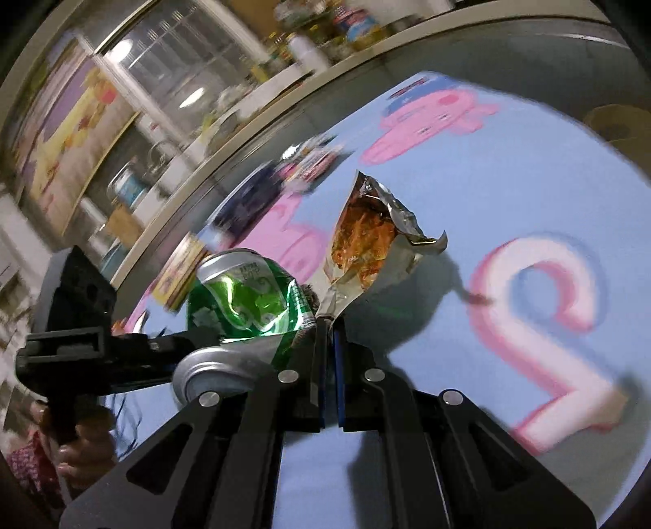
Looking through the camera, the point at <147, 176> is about 1.104 m away.
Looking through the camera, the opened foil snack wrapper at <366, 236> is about 0.119 m away.
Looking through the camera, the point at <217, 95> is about 1.088 m away.
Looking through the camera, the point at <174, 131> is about 1.112 m away.
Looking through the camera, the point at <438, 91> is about 0.260 m away.
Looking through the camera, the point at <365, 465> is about 0.086 m away.
